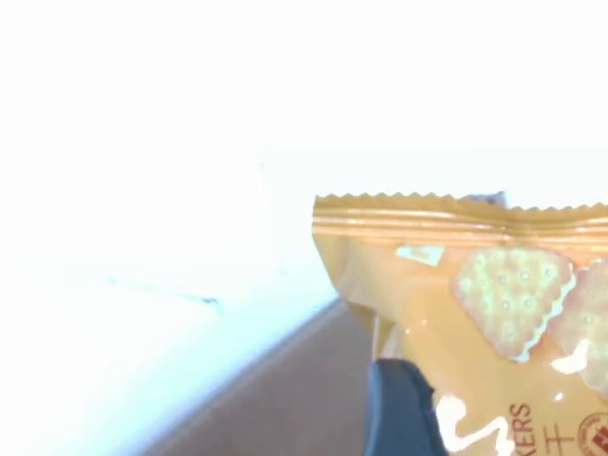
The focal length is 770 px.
Q1. Depth check: which is nearer the camera, the surface at (414, 451) or the surface at (139, 228)?
A1. the surface at (414, 451)

Q2. Give me the depth of the surface at (159, 338). Measure in inches.
A2. 12.5 in

Q3. How far back from the lens is the surface at (36, 302)? Measure in inches.
A3. 11.6 in

